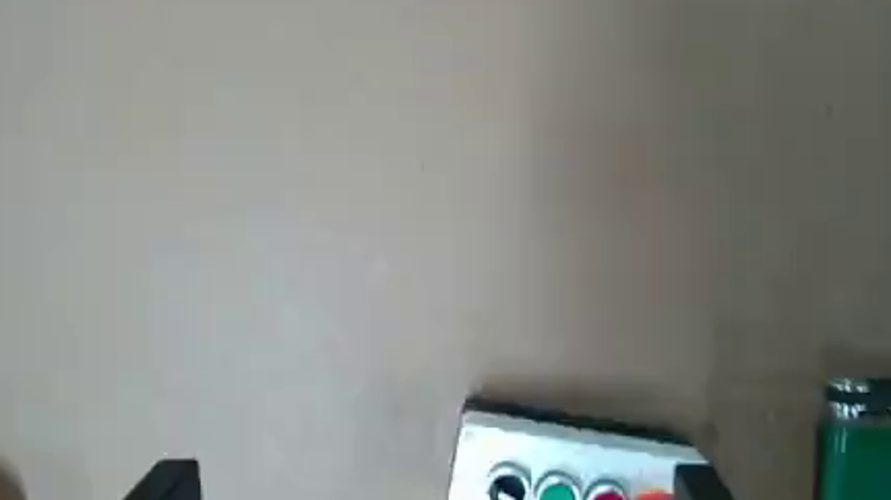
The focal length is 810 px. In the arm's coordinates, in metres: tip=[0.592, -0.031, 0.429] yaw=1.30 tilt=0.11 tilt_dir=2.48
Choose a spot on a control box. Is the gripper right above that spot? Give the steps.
Control box: at (569, 490)
Where the gripper would land: (459, 270)
Error right in the picture: about 0.070 m
Error up in the picture: about -0.137 m
Picture right, in the arm's axes = (cos(yaw), sin(yaw)) = (cos(1.30), sin(1.30)) = (0.267, 0.964)
Picture up, in the arm's axes = (-sin(yaw), cos(yaw)) = (-0.964, 0.267)
Move = error right * picture right + error up * picture up = 0.070 * (0.267, 0.964) + (-0.137) * (-0.964, 0.267) = (0.151, 0.031) m
New position = tip + move = (0.592, -0.031) + (0.151, 0.031) = (0.743, 0.000) m
Length of the move = sqrt(0.151^2 + 0.031^2) = 0.154 m
Lined up (within 0.02 m)? 0.154 >= 0.02, so no
